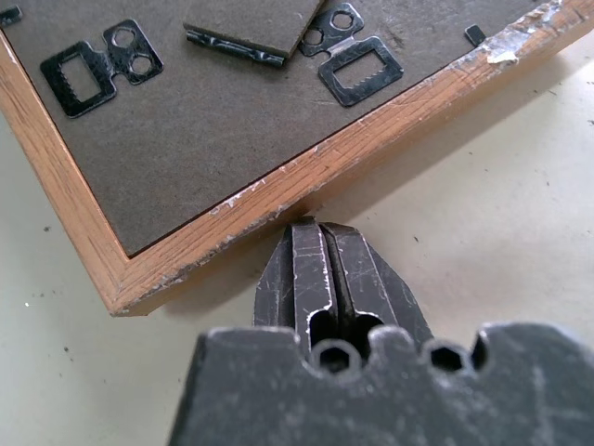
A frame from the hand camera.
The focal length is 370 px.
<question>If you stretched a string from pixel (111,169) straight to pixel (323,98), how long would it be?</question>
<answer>It's about 6.1 centimeters.</answer>
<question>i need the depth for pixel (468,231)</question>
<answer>I'd estimate 11.4 centimeters.</answer>
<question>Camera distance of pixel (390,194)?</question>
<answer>It's roughly 11.8 centimeters from the lens.</answer>
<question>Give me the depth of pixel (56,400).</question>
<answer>It's about 11.1 centimeters away.</answer>
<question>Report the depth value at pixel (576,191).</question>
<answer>11.5 centimeters.</answer>
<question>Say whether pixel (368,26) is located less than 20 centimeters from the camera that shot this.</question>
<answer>Yes.</answer>
